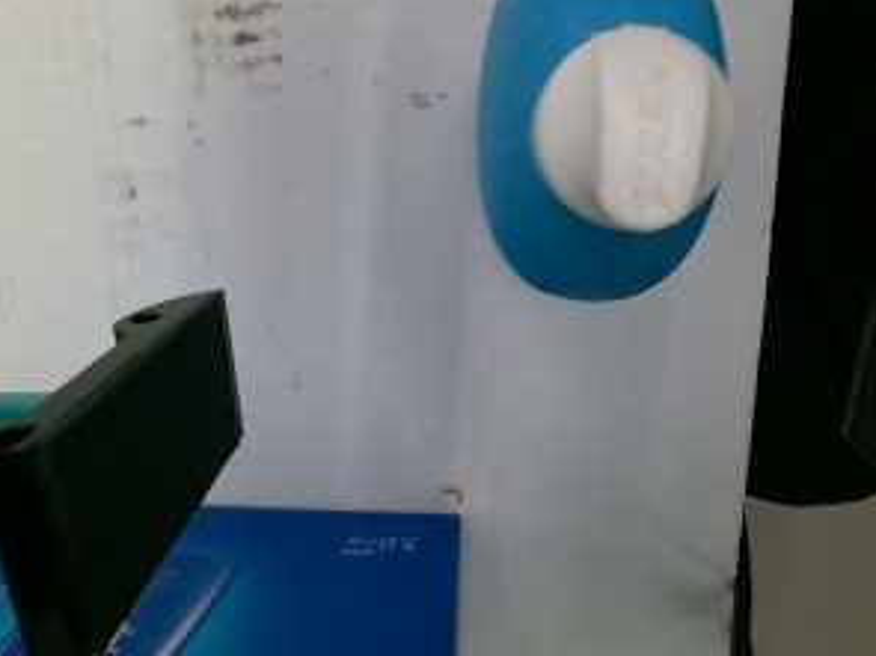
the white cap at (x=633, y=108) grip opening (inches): 1.3
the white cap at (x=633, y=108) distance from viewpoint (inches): 3.9
